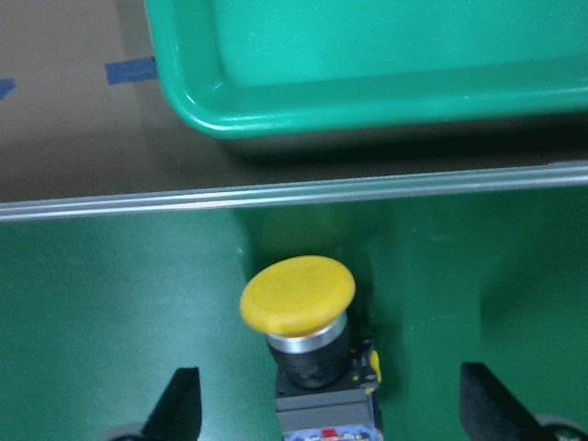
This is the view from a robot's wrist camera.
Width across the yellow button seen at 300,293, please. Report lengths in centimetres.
roughly 4.1 cm
